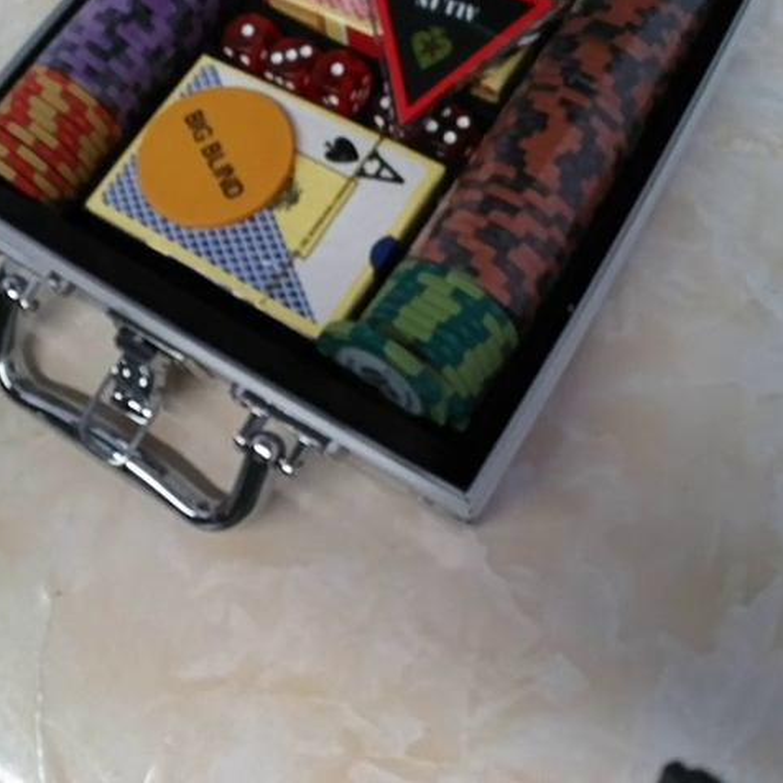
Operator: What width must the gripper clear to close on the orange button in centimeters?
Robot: ~4.8 centimeters
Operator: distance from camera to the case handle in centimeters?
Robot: ~24.5 centimeters
